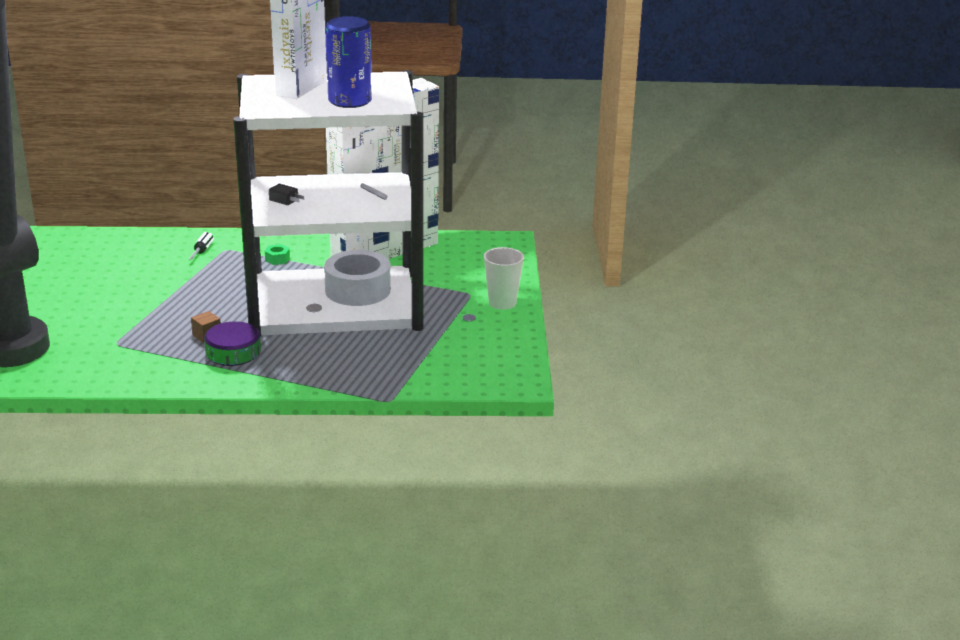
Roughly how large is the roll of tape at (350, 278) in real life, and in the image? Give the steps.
True size ~ 10.7 cm
Endpoints: (324, 278), (390, 278)
Apparent size = 390 - 324 = 66 px
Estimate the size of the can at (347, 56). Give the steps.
True size ~ 13.2 cm
Endpoints: (347, 16), (349, 107)
Apparent size = sqrt((349 - 347)**2 + (107 - 16)**2) = 91 px
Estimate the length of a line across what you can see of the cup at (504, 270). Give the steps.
True size ~ 10.4 cm
Endpoints: (504, 247), (504, 309)
Apparent size = 309 - 247 = 62 px
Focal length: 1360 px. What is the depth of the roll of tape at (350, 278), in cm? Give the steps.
Distance = focal length * true size / apparent size = 1360 * 10.7 / 66 = 220.5 cm
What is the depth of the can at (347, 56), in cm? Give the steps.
Distance = focal length * true size / apparent size = 1360 * 13.2 / 91 = 197.3 cm
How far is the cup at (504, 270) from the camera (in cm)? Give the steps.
Distance = focal length * true size / apparent size = 1360 * 10.4 / 62 = 228.1 cm
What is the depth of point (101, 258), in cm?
238.6
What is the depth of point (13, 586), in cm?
259.1
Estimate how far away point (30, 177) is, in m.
3.604
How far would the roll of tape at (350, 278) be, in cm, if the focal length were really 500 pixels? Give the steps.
Distance = focal length * true size / apparent size = 500 * 10.7 / 66 = 81.1 cm
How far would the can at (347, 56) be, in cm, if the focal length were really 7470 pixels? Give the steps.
Distance = focal length * true size / apparent size = 7470 * 13.2 / 91 = 1083.6 cm
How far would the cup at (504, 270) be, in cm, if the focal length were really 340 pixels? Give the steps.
Distance = focal length * true size / apparent size = 340 * 10.4 / 62 = 57.0 cm
